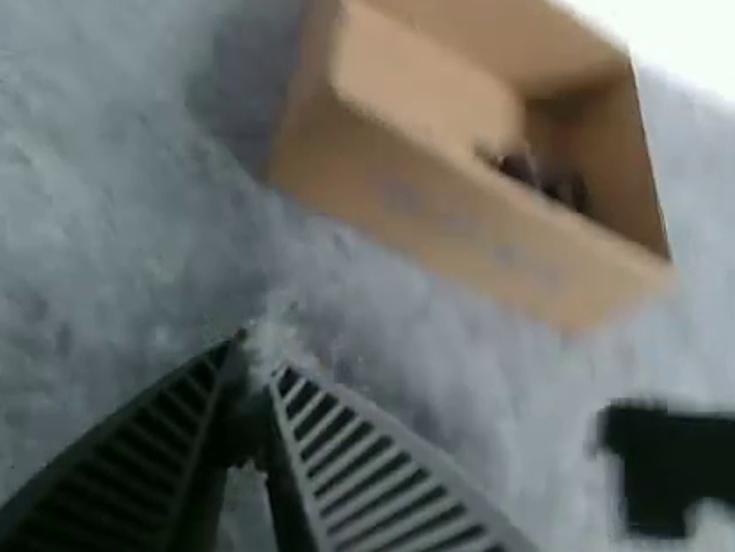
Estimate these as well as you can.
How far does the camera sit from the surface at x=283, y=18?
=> Close to 34.8 centimetres.
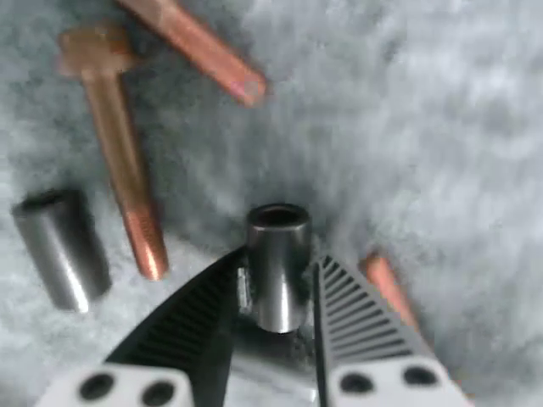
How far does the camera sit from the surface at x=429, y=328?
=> Close to 12.6 centimetres.
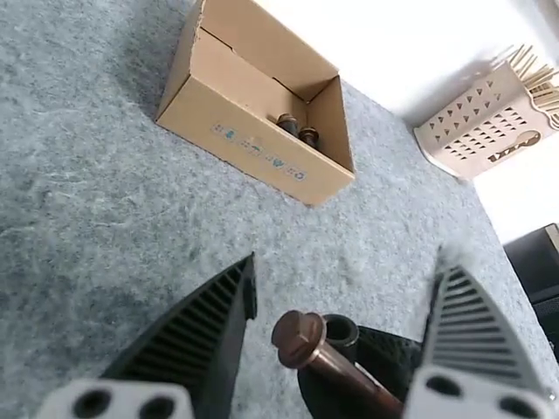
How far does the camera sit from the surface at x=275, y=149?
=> Close to 29.1 centimetres.
